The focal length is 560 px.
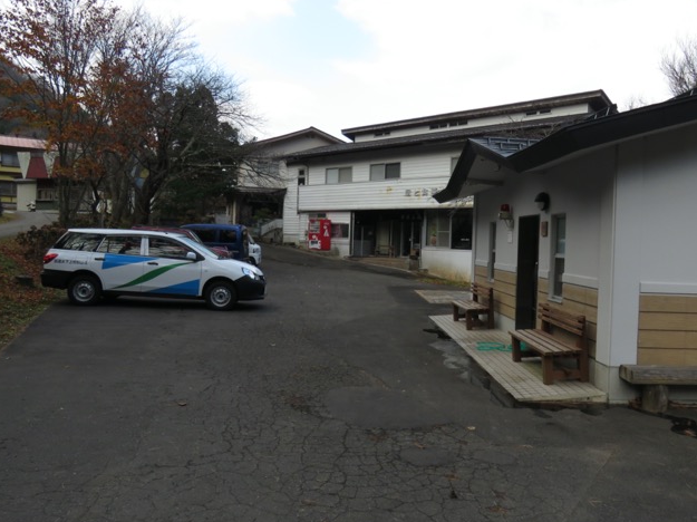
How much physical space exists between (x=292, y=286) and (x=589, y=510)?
1573 cm

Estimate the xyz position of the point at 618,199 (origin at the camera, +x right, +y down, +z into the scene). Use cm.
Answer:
(325, -74, 654)

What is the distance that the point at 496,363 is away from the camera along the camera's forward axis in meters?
8.51

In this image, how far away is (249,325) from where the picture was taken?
11.4m

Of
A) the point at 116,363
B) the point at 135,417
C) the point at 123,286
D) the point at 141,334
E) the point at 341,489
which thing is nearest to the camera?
the point at 341,489

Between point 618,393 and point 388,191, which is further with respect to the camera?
point 388,191

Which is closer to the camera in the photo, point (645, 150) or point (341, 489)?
point (341, 489)

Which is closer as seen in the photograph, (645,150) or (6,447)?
(6,447)

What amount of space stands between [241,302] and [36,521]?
1120cm

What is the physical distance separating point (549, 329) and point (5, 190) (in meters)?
60.5

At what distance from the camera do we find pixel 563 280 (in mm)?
8067

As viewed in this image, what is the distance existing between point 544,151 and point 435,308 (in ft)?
30.2

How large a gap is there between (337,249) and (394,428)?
2734cm

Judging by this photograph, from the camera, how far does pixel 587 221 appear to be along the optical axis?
24.1 feet

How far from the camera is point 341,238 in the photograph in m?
32.8

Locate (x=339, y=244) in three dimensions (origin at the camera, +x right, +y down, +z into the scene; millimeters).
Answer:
(-485, -952, 32828)

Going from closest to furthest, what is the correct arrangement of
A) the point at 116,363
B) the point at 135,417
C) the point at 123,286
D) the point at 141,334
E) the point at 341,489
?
the point at 341,489
the point at 135,417
the point at 116,363
the point at 141,334
the point at 123,286

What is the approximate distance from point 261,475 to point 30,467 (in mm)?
1751

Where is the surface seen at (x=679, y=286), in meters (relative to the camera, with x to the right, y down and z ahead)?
(4.00, 0.30, 6.56)

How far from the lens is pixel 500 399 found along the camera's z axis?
6820mm

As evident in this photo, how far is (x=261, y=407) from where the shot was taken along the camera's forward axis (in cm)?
619

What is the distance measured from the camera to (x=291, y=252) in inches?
1290

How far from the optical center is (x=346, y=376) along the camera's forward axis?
25.2 feet
